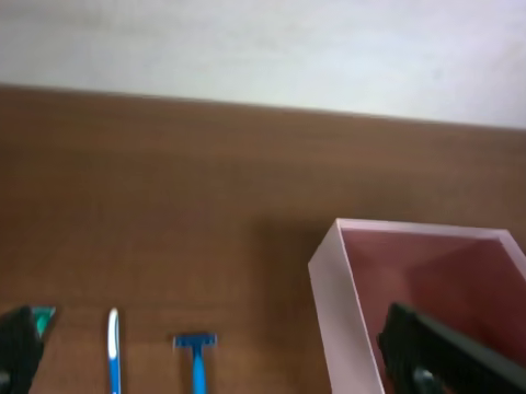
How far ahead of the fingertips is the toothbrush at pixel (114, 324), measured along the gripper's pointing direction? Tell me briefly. Approx. 0.189 metres.
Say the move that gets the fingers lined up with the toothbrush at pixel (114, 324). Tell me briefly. It needs 0.097 metres left and 0.195 metres down.
